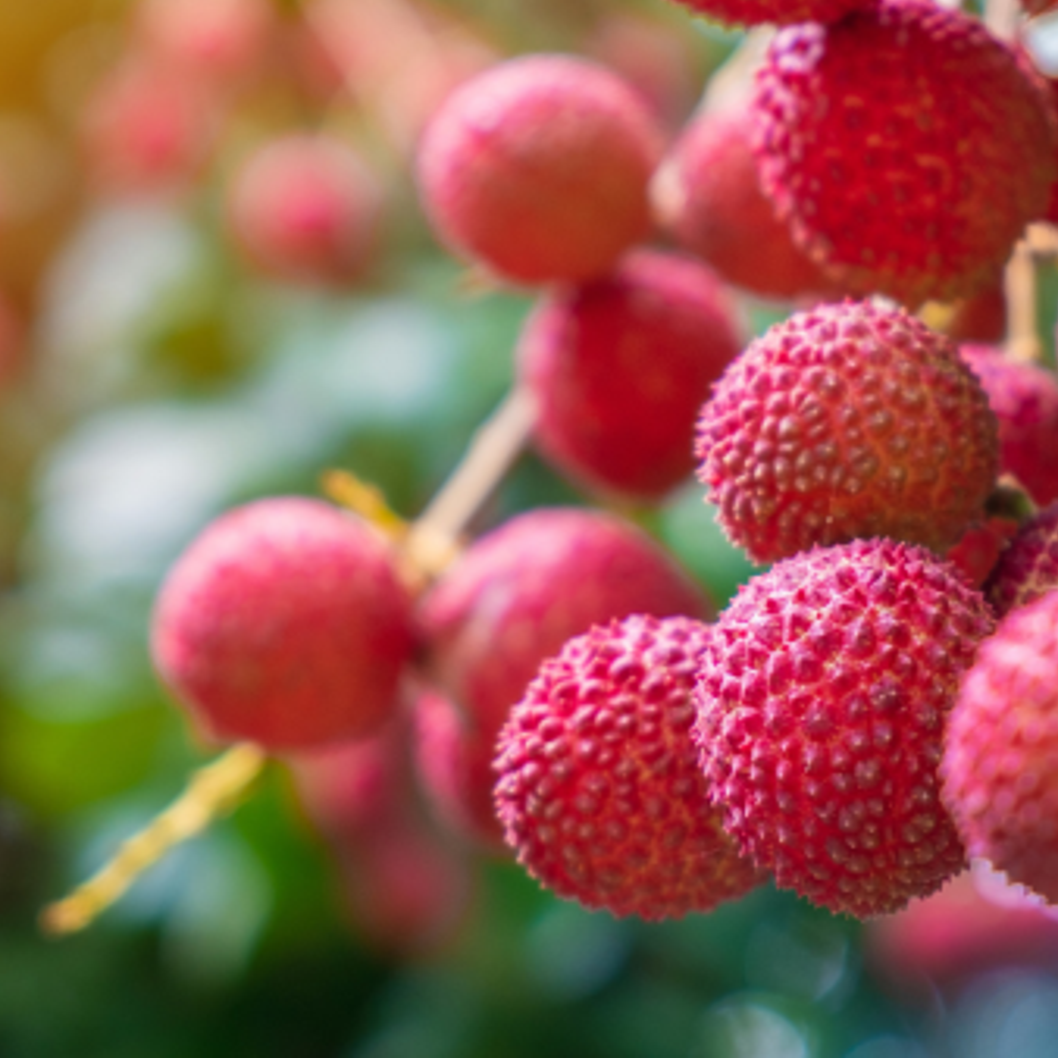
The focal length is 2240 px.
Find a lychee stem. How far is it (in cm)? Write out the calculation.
Location: (161, 837)
Opposite edges: (48, 934), (261, 749)
Size in pixels = √((261 − 48)² + (934 − 749)²) = 282 px
True size ≈ 3.3 cm
Distance from the camera = focal length × true size ÷ size in pixels = 2240 × 3.3 ÷ 282 = 26.2 cm
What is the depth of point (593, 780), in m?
0.21
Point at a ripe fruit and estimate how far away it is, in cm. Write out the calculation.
Location: (840, 721)
Opposite edges: (827, 909), (852, 543)
Size in pixels = √((852 − 827)² + (909 − 543)²) = 367 px
True size ≈ 3.2 cm
Distance from the camera = focal length × true size ÷ size in pixels = 2240 × 3.2 ÷ 367 = 19.5 cm
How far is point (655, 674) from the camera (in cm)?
21.5
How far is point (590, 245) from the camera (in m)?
0.27
